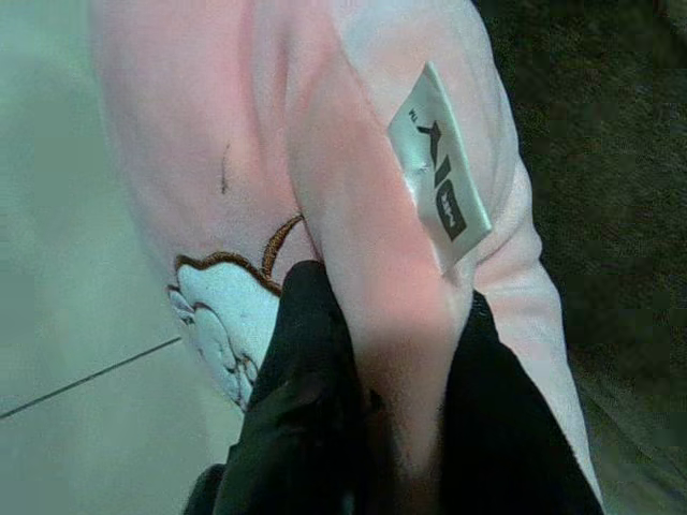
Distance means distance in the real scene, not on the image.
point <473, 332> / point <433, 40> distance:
0.047 meters
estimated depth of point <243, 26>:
0.090 meters
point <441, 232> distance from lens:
0.061 meters
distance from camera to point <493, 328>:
0.064 meters
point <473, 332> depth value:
0.063 meters
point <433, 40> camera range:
0.070 meters
